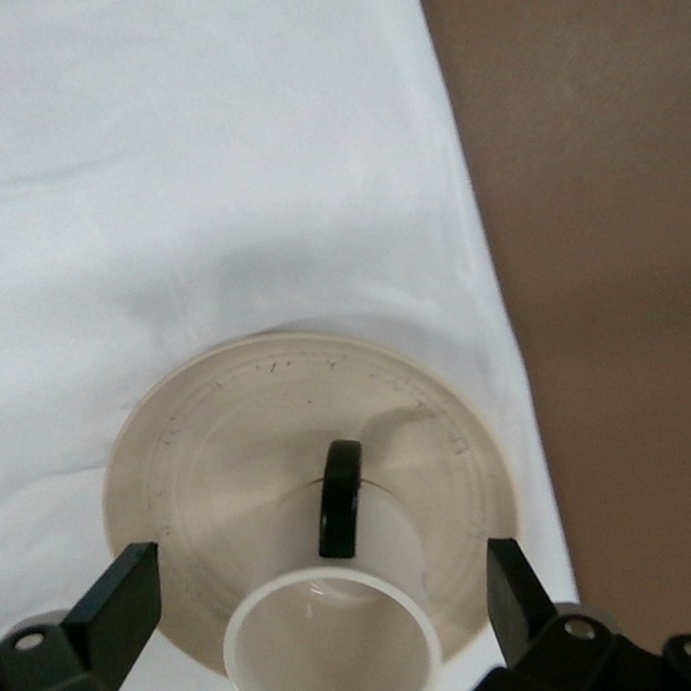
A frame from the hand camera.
The vertical component of the cup at 339,622's offset from the gripper axis, in the wrist image, is 5 inches down.
